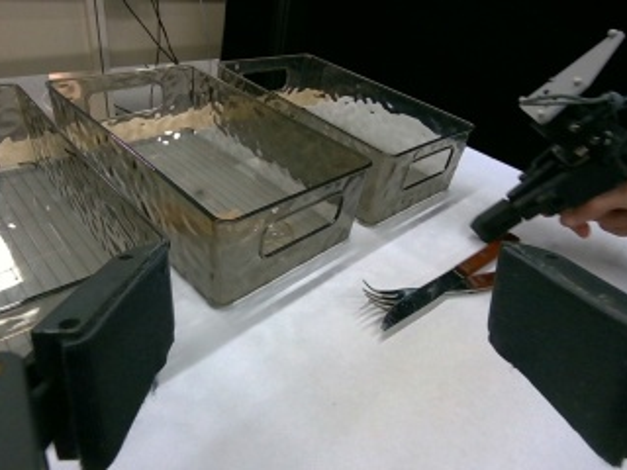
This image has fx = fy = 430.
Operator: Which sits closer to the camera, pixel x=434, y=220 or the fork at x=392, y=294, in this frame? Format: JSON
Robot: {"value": "fork at x=392, y=294"}
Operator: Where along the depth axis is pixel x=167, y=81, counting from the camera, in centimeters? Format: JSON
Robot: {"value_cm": 45.3}
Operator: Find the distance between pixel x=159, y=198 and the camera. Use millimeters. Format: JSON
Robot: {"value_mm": 289}
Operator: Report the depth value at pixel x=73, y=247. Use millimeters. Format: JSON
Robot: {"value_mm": 311}
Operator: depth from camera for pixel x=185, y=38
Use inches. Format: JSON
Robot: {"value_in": 65.5}
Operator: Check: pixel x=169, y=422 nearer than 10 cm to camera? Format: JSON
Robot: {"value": false}
